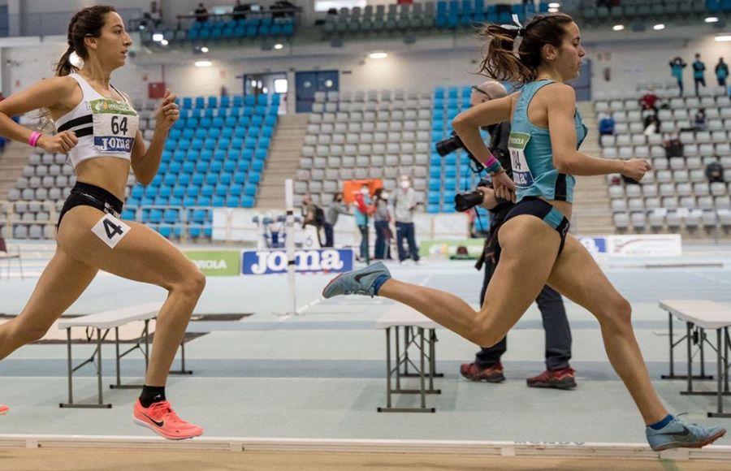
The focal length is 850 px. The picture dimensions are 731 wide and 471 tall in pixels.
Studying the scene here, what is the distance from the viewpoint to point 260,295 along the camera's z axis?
11.8m

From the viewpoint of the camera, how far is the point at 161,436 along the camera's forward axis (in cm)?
370

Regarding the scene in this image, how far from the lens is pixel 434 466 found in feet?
11.3

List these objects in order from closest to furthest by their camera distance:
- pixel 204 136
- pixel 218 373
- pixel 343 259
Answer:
pixel 218 373
pixel 343 259
pixel 204 136

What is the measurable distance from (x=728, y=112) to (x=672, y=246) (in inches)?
342

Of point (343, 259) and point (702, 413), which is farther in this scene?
point (343, 259)

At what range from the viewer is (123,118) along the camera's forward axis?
3580 mm

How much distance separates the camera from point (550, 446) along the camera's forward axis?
355cm

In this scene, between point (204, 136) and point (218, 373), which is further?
point (204, 136)

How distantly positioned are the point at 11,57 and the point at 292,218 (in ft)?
90.8

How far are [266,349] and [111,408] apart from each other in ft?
7.56

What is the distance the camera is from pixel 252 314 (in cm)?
959

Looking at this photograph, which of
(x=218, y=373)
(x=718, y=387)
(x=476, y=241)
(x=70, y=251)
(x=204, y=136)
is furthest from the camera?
(x=204, y=136)

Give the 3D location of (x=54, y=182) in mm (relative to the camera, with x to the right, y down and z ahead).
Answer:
(-9782, -1671, 26812)

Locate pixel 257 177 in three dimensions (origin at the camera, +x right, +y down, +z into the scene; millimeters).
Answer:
(-3293, -1777, 26125)

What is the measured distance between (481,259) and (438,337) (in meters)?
2.32

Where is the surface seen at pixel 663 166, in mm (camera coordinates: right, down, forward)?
(8068, -1855, 23078)

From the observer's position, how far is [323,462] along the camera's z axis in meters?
3.49

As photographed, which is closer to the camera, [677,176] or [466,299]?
[466,299]

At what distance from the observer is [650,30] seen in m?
27.7

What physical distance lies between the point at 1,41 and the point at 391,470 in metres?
29.9

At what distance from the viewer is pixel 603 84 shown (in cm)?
2945

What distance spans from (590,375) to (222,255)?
27.5 feet
